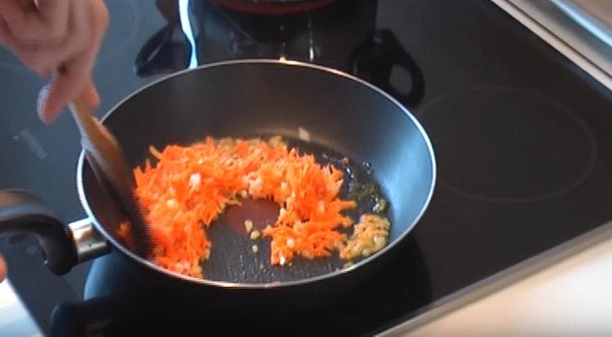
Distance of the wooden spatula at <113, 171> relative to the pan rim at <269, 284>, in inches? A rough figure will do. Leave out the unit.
6

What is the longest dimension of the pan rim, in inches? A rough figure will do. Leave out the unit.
10

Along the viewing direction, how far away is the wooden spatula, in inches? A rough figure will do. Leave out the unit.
41

